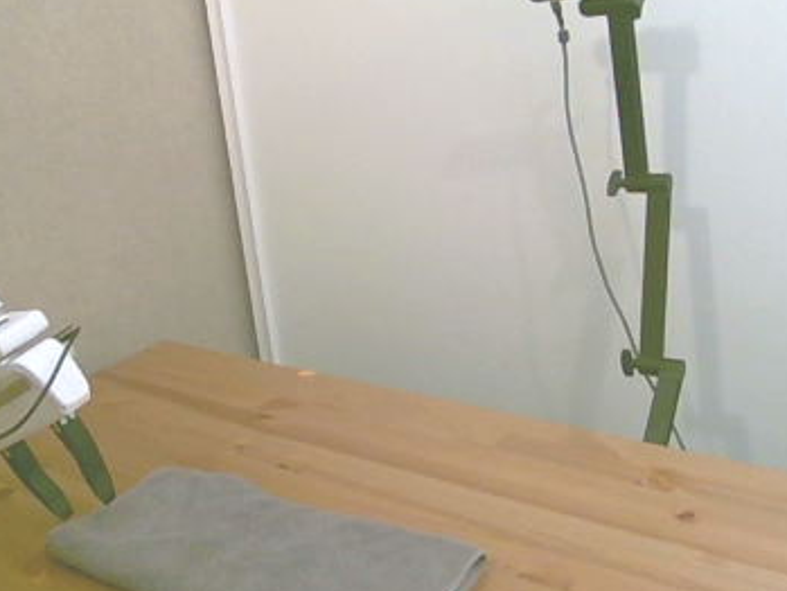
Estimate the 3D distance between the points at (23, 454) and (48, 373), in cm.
15.1
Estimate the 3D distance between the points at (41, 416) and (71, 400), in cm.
4.5
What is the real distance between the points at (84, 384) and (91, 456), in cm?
8.0
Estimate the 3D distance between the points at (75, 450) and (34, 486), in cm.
10.4
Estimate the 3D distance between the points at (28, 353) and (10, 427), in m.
0.109
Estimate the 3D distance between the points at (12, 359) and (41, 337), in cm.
4.0
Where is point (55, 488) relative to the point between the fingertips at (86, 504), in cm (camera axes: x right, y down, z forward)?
-4.0, -0.9, 2.7
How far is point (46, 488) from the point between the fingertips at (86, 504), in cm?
5.3
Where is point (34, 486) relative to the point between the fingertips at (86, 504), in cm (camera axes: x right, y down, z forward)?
-5.9, -1.4, 1.8
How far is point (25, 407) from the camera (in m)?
0.881
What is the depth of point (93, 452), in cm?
89.4
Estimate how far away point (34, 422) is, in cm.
88.4
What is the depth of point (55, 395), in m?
0.843
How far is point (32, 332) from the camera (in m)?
0.864
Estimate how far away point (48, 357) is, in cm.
85.5
